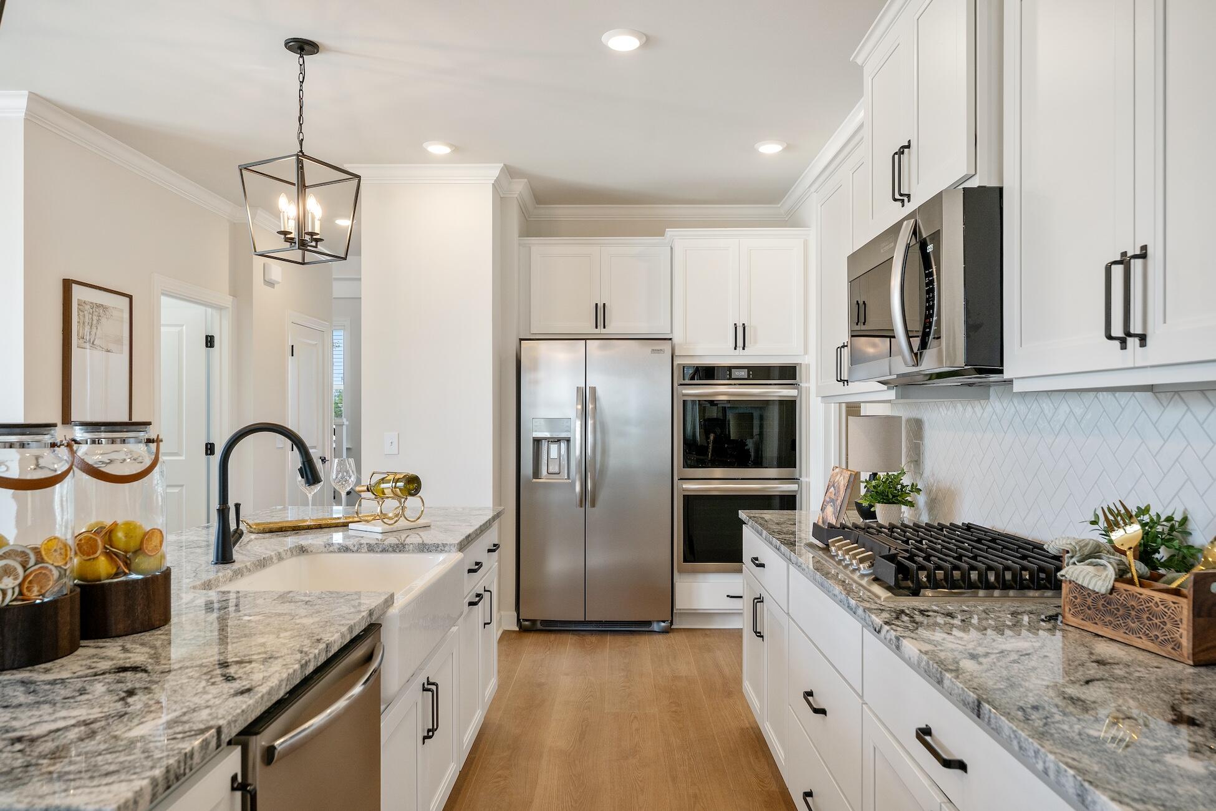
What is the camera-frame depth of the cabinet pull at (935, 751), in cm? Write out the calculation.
Edges: (920, 726), (966, 772)
Actual size parallel to the image plane ~ 10.6 cm
Size in pixels = sqrt((966 - 920)**2 + (772 - 726)**2) = 65 px
Focal length ~ 810 px
Depth = focal length * actual size / size in pixels = 810 * 10.6 / 65 = 132.1 cm
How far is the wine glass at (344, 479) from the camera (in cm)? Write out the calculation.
Edges: (344, 458), (344, 507)
Actual size parallel to the image plane ~ 18.4 cm
Size in pixels = 507 - 458 = 49 px
Depth = focal length * actual size / size in pixels = 810 * 18.4 / 49 = 304.2 cm
